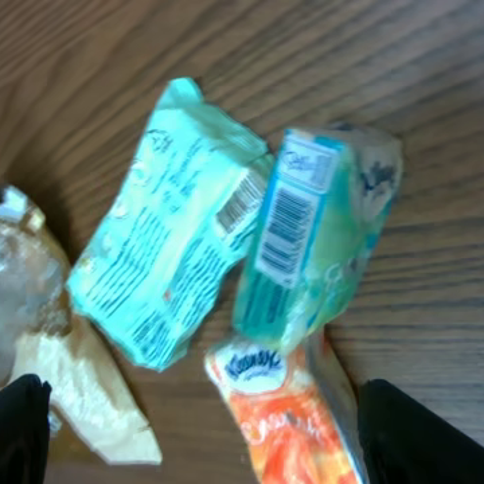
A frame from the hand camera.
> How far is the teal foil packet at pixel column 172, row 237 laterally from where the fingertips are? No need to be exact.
2 cm left
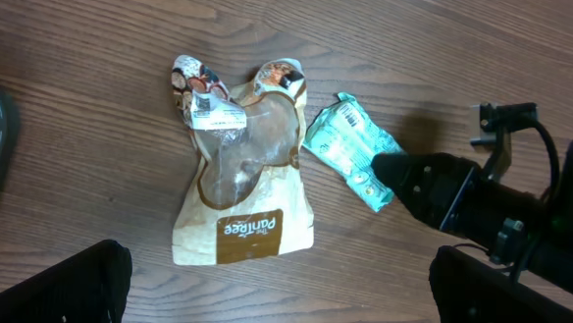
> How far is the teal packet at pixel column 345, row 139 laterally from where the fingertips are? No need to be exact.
7 cm right
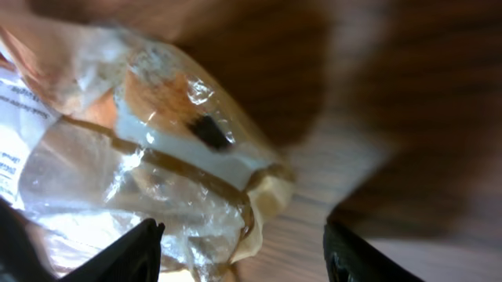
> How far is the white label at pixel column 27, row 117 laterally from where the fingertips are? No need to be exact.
13 cm left
